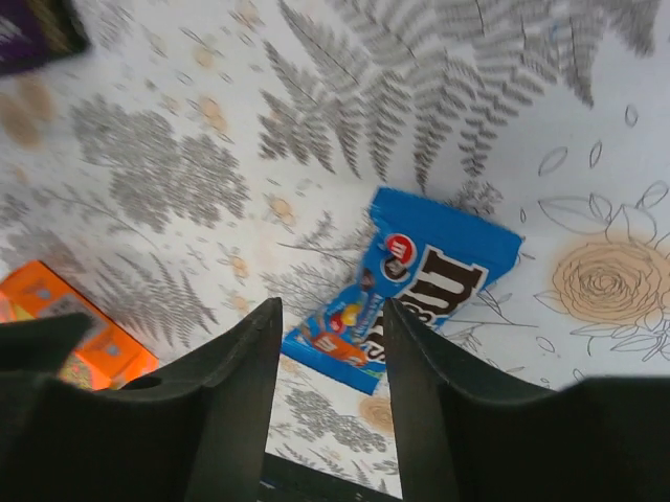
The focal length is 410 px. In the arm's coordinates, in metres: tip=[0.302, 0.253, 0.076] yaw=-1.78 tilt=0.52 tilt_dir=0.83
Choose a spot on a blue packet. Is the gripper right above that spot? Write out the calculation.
Blue packet: pixel (431, 255)
Where the gripper would land: (371, 254)
Error right in the picture ≈ 0.025 m
Error up in the picture ≈ 0.005 m
Picture right, in the arm's axes = (cos(yaw), sin(yaw)) = (cos(-1.78), sin(-1.78)) = (-0.208, -0.978)
Picture up, in the arm's axes = (-sin(yaw), cos(yaw)) = (0.978, -0.208)
Move = error right × picture right + error up × picture up = 0.025 × (-0.208, -0.978) + 0.005 × (0.978, -0.208) = (0.000, -0.025) m
New position = tip + move = (0.302, 0.253) + (0.000, -0.025) = (0.302, 0.228) m
Distance to move = √(0.000² + (-0.025)²) = 0.025 m
Lined up (within 0.02 m)? 0.025 ≥ 0.02, so no
